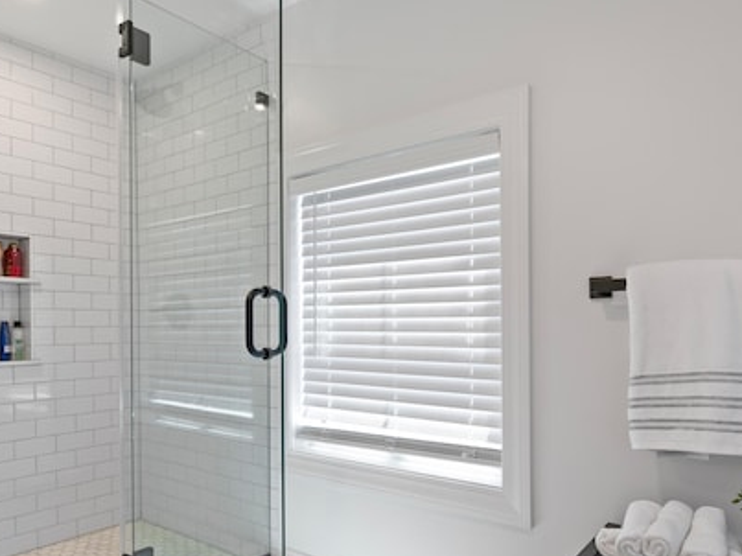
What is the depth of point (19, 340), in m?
2.88
